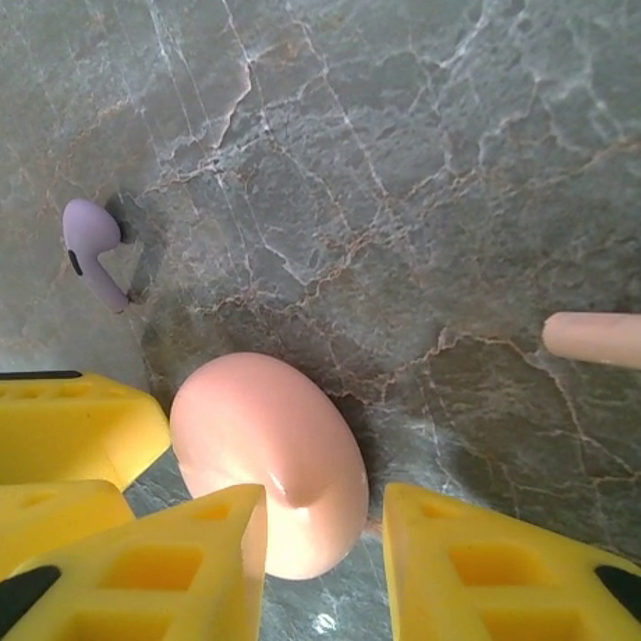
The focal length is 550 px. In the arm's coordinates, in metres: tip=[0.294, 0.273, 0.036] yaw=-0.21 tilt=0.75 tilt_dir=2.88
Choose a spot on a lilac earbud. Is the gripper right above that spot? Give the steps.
Lilac earbud: at (92, 233)
Spot straight below the gripper: (341, 493)
Error right in the picture ≈ -0.086 m
Error up in the picture ≈ 0.030 m
Picture right, in the arm's axes = (cos(yaw), sin(yaw)) = (cos(-0.21), sin(-0.21)) = (0.978, -0.208)
Picture up, in the arm's axes = (-sin(yaw), cos(yaw)) = (0.208, 0.978)
Move = error right · picture right + error up · picture up = -0.086 · (0.978, -0.208) + 0.030 · (0.208, 0.978) = (-0.078, 0.047) m
Target = tip + move = (0.294, 0.273) + (-0.078, 0.047) = (0.216, 0.320) m
Length of the move = √((-0.078)² + 0.047²) = 0.091 m
Lined up (within 0.02 m)? 0.091 ≥ 0.02, so no
